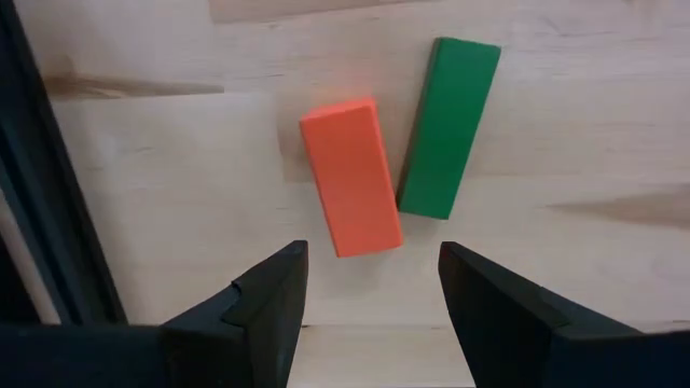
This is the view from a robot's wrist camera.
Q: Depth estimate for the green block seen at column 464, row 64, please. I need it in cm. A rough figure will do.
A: Somewhere near 14 cm.
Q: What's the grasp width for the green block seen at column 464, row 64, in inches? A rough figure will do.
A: Around 1 in, I'd say.
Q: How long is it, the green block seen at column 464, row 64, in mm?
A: I make the green block seen at column 464, row 64 about 76 mm.
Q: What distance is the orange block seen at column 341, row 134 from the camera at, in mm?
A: Approximately 130 mm.
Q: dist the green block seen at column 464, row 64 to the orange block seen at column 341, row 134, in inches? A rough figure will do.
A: The distance is about 2 in.
